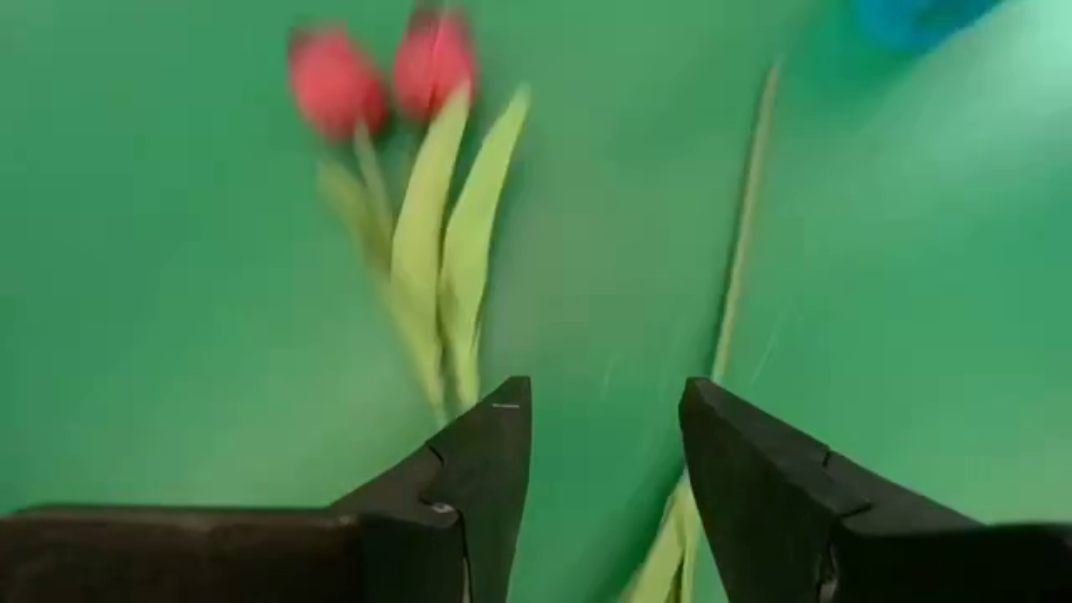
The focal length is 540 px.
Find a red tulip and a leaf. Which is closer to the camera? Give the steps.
Red tulip: at (337, 82), depth ≈ 20.0 cm
Leaf: at (466, 243), depth ≈ 22.2 cm
Compare the depths: 20.0 < 22.2
Closer to the camera: red tulip
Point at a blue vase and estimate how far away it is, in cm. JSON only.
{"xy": [907, 24], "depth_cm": 24.8}
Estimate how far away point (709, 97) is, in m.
0.244
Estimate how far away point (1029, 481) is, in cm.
23.4
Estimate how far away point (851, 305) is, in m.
0.237
